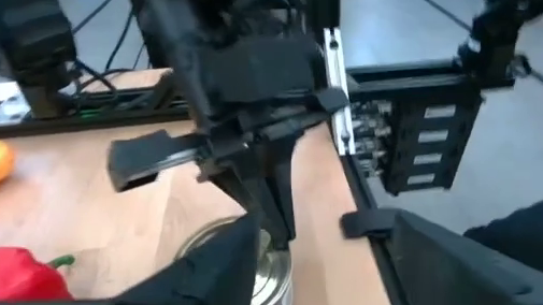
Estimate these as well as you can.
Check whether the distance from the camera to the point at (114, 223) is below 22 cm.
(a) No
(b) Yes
(a) No
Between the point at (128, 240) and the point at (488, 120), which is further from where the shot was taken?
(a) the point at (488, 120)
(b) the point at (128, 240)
(a) the point at (488, 120)
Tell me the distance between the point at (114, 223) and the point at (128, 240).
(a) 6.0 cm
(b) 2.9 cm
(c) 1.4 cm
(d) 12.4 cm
(b) 2.9 cm
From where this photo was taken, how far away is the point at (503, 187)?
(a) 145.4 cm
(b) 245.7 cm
(a) 145.4 cm
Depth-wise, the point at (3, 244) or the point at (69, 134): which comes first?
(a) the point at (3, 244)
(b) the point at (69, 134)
(a) the point at (3, 244)
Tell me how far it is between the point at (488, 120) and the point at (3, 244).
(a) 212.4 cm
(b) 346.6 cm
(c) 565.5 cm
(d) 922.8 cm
(a) 212.4 cm
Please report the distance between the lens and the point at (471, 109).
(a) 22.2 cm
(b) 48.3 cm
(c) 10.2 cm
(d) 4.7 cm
(b) 48.3 cm
